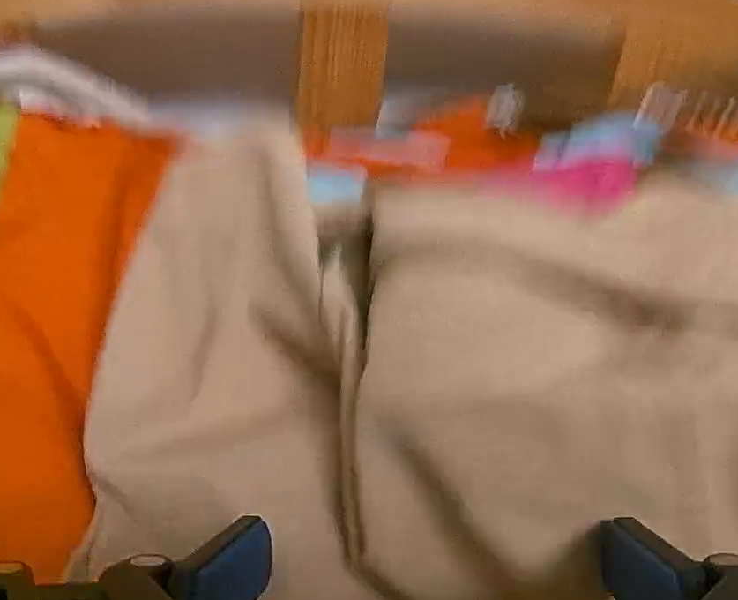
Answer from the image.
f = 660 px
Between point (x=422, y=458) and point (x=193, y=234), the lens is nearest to point (x=422, y=458).
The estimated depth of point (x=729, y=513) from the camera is 15.3 centimeters.
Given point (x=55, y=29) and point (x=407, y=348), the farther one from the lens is point (x=55, y=29).
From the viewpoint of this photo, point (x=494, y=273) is 17.2 centimeters away.
